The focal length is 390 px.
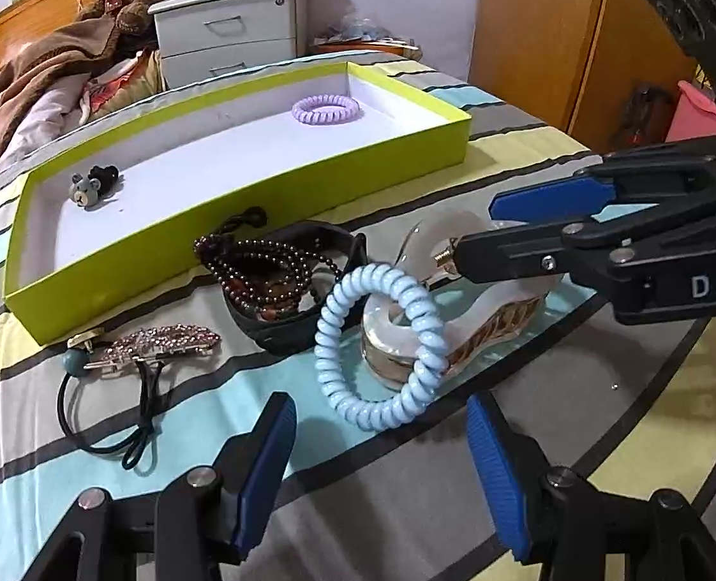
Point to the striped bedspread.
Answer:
(66, 498)

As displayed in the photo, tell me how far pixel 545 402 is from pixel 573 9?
838mm

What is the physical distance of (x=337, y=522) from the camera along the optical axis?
10.6 centimetres

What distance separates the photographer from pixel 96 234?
193 millimetres

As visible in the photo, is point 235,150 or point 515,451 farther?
point 235,150

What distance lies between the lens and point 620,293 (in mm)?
78

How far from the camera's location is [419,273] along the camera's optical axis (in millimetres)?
136

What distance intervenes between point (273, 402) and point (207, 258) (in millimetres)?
71

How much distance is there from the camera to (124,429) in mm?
123

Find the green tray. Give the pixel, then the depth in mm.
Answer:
(164, 252), 158 mm

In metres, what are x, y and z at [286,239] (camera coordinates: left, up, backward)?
(0.031, 0.022, -0.169)

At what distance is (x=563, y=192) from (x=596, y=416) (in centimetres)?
9.5

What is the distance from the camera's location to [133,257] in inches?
5.90

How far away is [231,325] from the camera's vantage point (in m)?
0.16

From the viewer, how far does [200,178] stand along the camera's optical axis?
22.7cm

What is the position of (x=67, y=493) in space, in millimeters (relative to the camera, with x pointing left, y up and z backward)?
(110, -74, -102)

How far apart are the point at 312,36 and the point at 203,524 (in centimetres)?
145.1

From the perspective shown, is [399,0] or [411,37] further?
[411,37]

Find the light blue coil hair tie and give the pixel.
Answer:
(378, 345)

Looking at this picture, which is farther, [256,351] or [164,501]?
[256,351]
